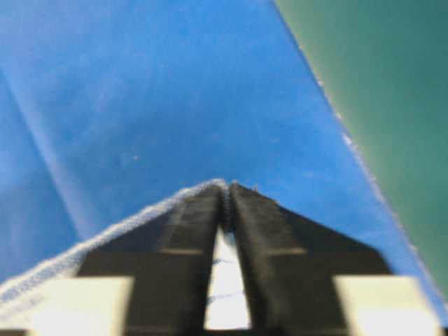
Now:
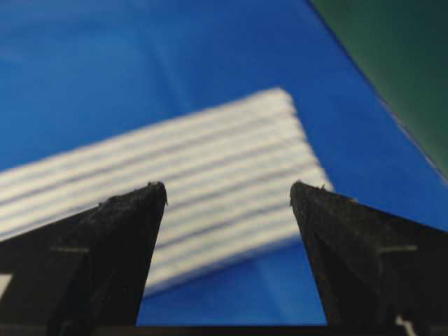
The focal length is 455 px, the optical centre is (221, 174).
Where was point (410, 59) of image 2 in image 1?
[375, 34]
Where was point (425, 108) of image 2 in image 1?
[392, 123]
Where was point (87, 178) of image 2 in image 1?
out of view
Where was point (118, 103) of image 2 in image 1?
out of view
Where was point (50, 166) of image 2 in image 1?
out of view
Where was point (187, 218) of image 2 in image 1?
out of view
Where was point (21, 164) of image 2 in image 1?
out of view
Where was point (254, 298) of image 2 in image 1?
out of view
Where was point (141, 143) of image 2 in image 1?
out of view
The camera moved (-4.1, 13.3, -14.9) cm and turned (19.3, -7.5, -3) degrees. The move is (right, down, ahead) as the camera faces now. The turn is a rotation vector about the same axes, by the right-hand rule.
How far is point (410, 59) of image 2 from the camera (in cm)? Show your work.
Same point in image 1: (375, 34)
Lens distortion: small
Corrected for the turn = (375, 34) rotated by (-19.3, 7.5, 3) degrees = (440, 198)
Shift in y = 198 - 59 = 139 px
Pixels from centre = 198 - 174 = 24 px
Depth = (focal length · move down - pixels from centre · move ahead) / shift = (455 · 13.3 - 24 · (-14.9)) / 139 = (6051.5 - (-357.6)) / 139 = 6409.1 / 139 = 46.1 cm
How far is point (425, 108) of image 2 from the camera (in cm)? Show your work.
Same point in image 1: (392, 123)
Lens distortion: small
Corrected for the turn = (392, 123) rotated by (-19.3, 7.5, 3) degrees = (468, 292)
Shift in y = 292 - 108 = 184 px
Pixels from centre = 292 - 174 = 118 px
Depth = (focal length · move down - pixels from centre · move ahead) / shift = (455 · 13.3 - 118 · (-14.9)) / 184 = (6051.5 - (-1758.2)) / 184 = 7809.7 / 184 = 42.4 cm
